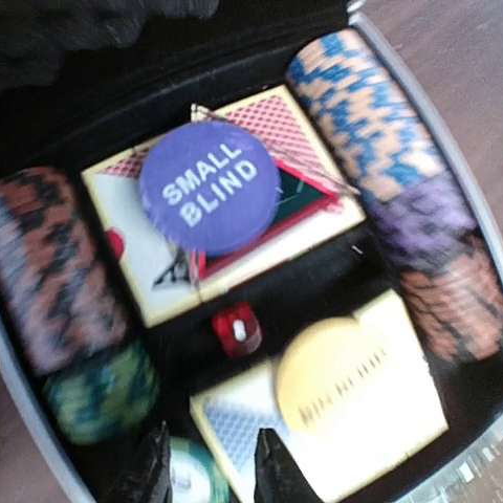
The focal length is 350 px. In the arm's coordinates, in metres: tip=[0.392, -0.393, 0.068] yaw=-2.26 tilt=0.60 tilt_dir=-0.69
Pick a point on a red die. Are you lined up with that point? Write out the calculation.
Red die: at (237, 329)
Going straight down, the gripper lands at: (211, 421)
Gap right in the picture ~ 0.010 m
Gap up in the picture ~ 0.034 m
Picture right, in the arm's axes = (cos(yaw), sin(yaw)) = (cos(-2.26), sin(-2.26)) = (-0.636, -0.772)
Picture up, in the arm's axes = (-sin(yaw), cos(yaw)) = (0.772, -0.636)
Move = gap right * picture right + gap up * picture up = 0.010 * (-0.636, -0.772) + 0.034 * (0.772, -0.636) = (0.020, -0.029) m
Goal = tip + move = (0.392, -0.393) + (0.020, -0.029) = (0.412, -0.422) m
Length of the move = sqrt(0.020**2 + (-0.029)**2) = 0.035 m
Lined up (within 0.02 m)? 0.035 >= 0.02, so no
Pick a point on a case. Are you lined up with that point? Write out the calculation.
Case: at (116, 99)
Going straight down, the gripper lands at: (211, 421)
Gap right in the picture ~ -0.036 m
Gap up in the picture ~ 0.116 m
Picture right, in the arm's axes = (cos(yaw), sin(yaw)) = (cos(-2.26), sin(-2.26)) = (-0.636, -0.772)
Picture up, in the arm's axes = (-sin(yaw), cos(yaw)) = (0.772, -0.636)
Move = gap right * picture right + gap up * picture up = -0.036 * (-0.636, -0.772) + 0.116 * (0.772, -0.636) = (0.112, -0.046) m
Goal = tip + move = (0.392, -0.393) + (0.112, -0.046) = (0.504, -0.439) m
Length of the move = sqrt(0.112**2 + (-0.046)**2) = 0.121 m
Lined up (within 0.02 m)? 0.121 >= 0.02, so no
